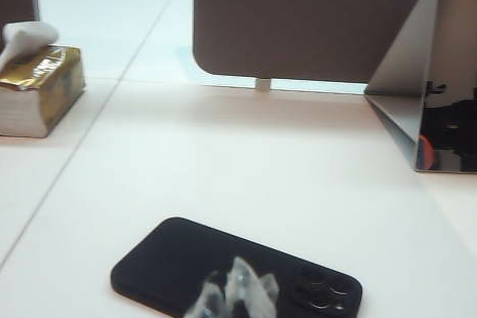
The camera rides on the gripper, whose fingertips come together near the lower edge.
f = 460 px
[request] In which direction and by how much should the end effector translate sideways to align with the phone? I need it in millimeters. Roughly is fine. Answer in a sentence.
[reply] Centering the tool tip on the phone calls for a sideways translation of 66mm left.
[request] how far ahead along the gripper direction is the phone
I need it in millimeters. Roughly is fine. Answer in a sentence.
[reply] Moving straight along its axis, the tool tip reaches the level of the phone after 166mm.
